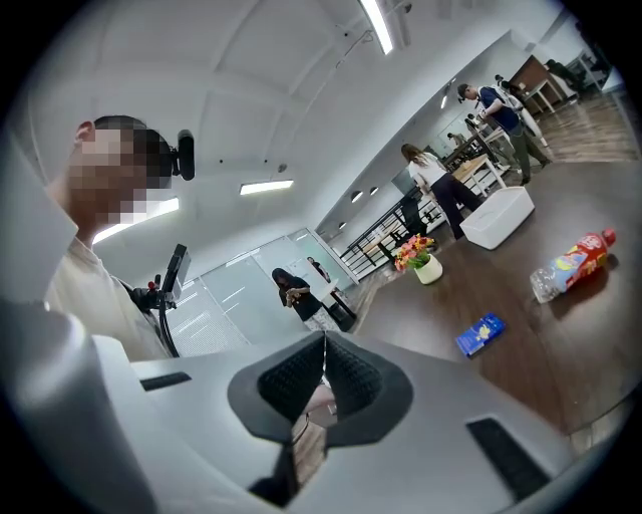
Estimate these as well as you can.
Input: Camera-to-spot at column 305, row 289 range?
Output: 2.22m
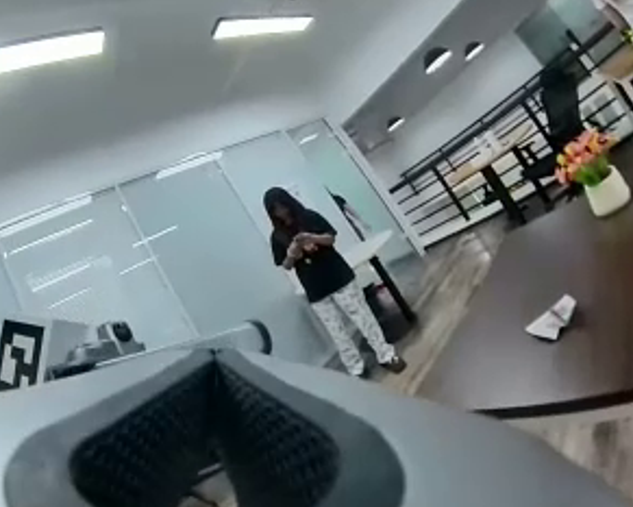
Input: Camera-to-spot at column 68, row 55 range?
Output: 1.43m
